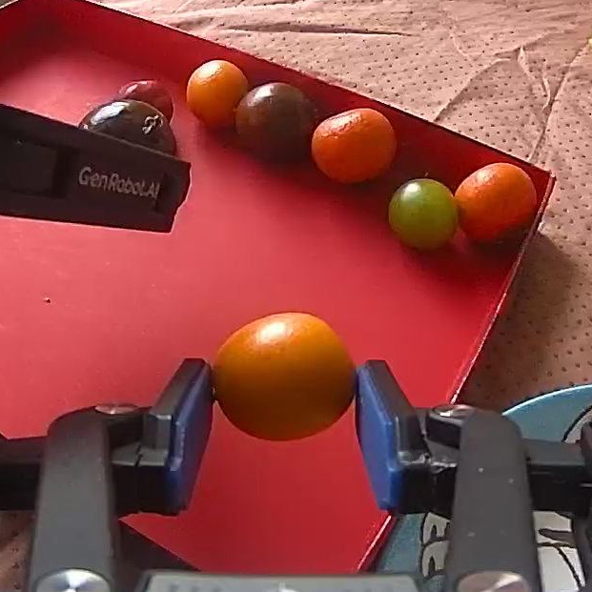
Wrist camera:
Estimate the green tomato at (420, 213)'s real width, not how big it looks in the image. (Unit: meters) 0.03 meters
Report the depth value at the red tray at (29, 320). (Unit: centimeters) 27 centimeters
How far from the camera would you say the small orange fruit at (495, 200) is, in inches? 12 inches
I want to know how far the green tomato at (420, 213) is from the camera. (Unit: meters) 0.31 meters
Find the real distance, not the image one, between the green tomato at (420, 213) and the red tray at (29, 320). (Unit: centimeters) 17 centimeters
